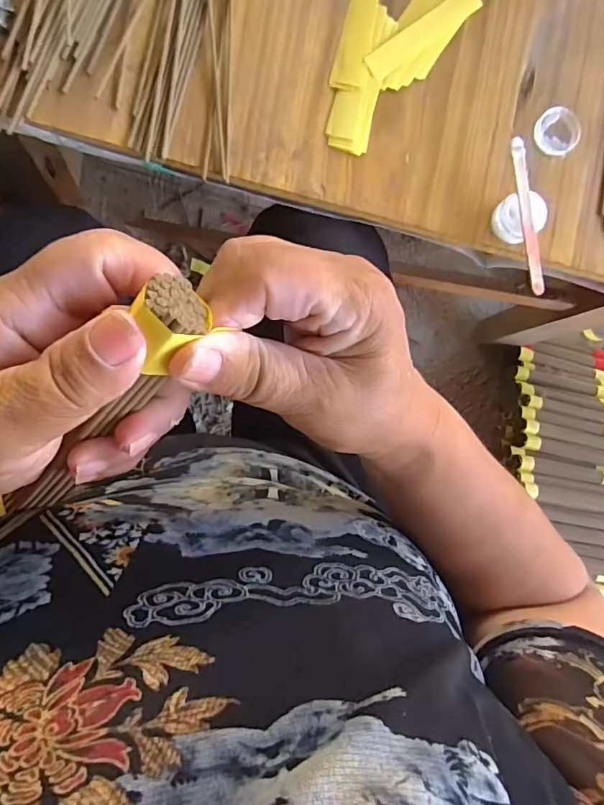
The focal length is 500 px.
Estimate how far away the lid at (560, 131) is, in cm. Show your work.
Edge pixels: (558, 105), (557, 157)
Physical size: about 4.4 cm
Size in the image = sqrt((558 - 557)^2 + (157 - 105)^2) = 52 px
Depth = focal length * physical size / size in the image = 500 * 4.4 / 52 = 42.3 cm
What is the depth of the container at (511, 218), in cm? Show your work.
Edge pixels: (490, 218), (547, 218)
Physical size: about 4.7 cm
Size in the image = 547 - 490 = 57 px
Depth = focal length * physical size / size in the image = 500 * 4.7 / 57 = 41.2 cm
